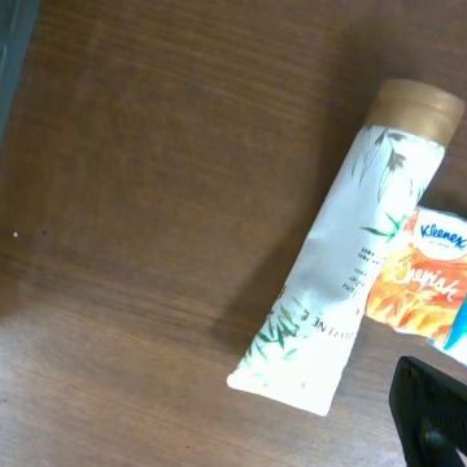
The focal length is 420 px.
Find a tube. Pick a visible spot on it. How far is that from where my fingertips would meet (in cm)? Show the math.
Where the fingertips would meet: at (182, 383), depth ≈ 9.5 cm
Tube: at (293, 362), depth ≈ 26.2 cm
Forward = object depth - fingertip depth = 26.2 - 9.5 = 16.7 cm
Right of the fingertips ≈ 6.8 cm
Down from the fingertips ≈ 4.6 cm
Straight-line distance = √(forward² + right² + down²) = √(16.7² + 6.8² + 4.6²) = 18.6 cm
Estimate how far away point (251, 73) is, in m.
0.283
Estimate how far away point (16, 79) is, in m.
0.292
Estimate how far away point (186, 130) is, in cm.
29.0
